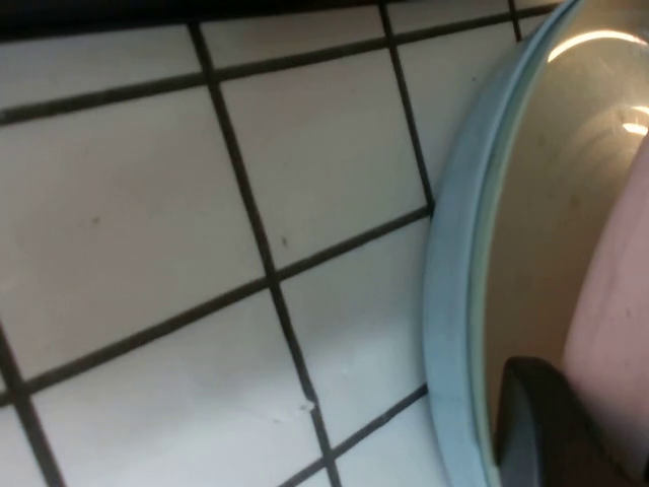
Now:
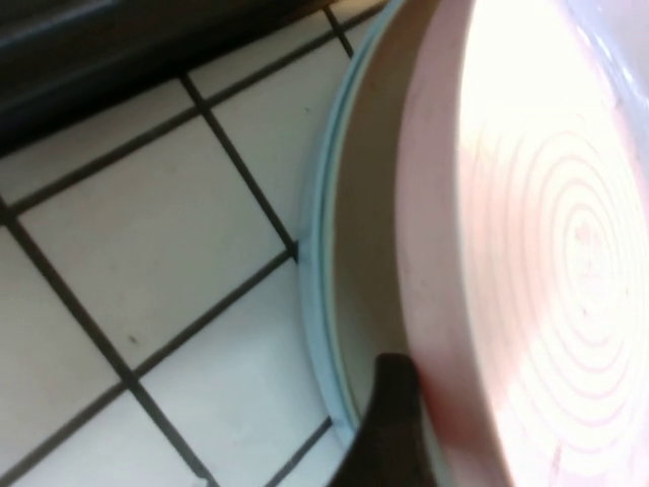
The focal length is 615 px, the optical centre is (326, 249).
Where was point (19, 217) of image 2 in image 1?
[221, 84]
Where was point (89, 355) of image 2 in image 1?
[246, 242]
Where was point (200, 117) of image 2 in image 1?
[386, 50]
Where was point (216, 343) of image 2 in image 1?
[349, 273]
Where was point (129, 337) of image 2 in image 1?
[282, 237]
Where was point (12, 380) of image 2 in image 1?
[177, 241]
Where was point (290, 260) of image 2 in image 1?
[427, 218]
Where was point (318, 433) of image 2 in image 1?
[413, 398]
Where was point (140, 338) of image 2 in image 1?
[290, 242]
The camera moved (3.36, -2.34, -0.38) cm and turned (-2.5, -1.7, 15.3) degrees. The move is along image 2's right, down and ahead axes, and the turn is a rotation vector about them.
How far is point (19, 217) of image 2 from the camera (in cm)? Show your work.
Same point in image 1: (221, 84)
Lens distortion: small
Corrected for the turn = (221, 84) rotated by (2.5, 1.7, -15.3) degrees = (195, 88)
Disparity in x = 195 - 19 = 176 px
Pixels from centre = 195 - 326 = -131 px
Depth = (focal length × move right - pixels from centre × move ahead) / disparity = (615 × 3.36 - (-131) × (-0.38)) / 176 = (2066.4 - 49.78) / 176 = 2016.62 / 176 = 11.5 cm
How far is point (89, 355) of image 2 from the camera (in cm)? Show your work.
Same point in image 1: (246, 242)
Lens distortion: small
Corrected for the turn = (246, 242) rotated by (2.5, 1.7, -15.3) degrees = (262, 234)
Disparity in x = 262 - 89 = 173 px
Pixels from centre = 262 - 326 = -64 px
Depth = (focal length × move right - pixels from centre × move ahead) / disparity = (615 × 3.36 - (-64) × (-0.38)) / 173 = (2066.4 - 24.32) / 173 = 2042.08 / 173 = 11.8 cm
